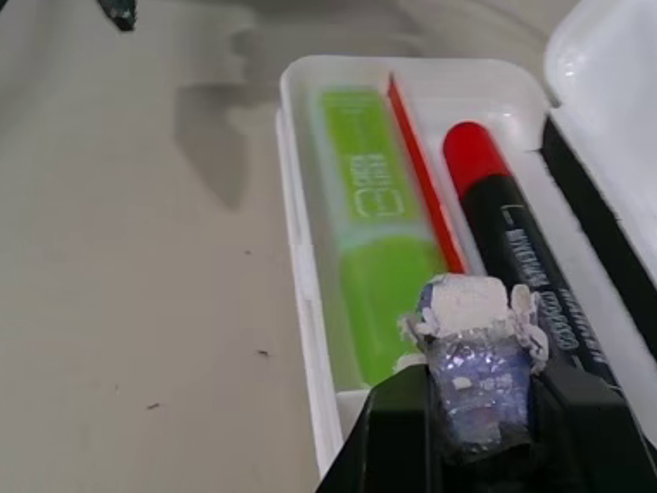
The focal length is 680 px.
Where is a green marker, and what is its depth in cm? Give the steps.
Location: (388, 249)
Edge pixels: (335, 240), (426, 220)
Size in the image = √((426 − 335)² + (240 − 220)²) = 93 px
Physical size ≈ 2.5 cm
Distance from the camera = focal length × physical size / size in the image = 680 × 2.5 / 93 = 18.3 cm
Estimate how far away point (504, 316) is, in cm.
9.8
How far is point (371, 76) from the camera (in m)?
0.23
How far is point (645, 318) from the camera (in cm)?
18.6
